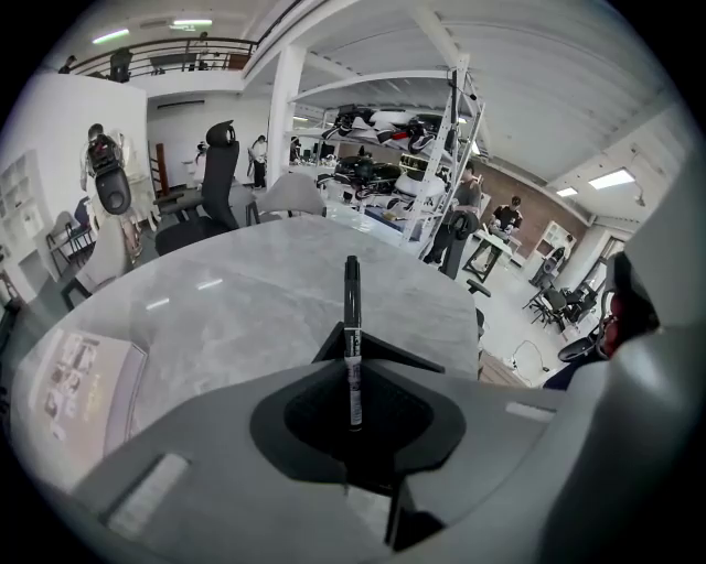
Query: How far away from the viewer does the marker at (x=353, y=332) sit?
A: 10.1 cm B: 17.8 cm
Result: A
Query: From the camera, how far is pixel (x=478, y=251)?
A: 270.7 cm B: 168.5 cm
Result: A
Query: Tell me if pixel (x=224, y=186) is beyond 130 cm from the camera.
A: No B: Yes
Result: A
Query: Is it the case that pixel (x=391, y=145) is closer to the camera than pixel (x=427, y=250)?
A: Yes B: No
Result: A
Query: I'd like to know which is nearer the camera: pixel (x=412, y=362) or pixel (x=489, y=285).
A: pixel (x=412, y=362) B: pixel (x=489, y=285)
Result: A
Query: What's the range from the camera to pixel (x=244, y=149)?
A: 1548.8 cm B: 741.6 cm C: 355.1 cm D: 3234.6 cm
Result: C
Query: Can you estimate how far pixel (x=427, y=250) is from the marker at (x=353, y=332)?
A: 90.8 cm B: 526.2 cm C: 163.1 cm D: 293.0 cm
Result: C
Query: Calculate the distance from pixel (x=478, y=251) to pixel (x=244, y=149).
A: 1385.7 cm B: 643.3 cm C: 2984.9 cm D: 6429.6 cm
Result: B
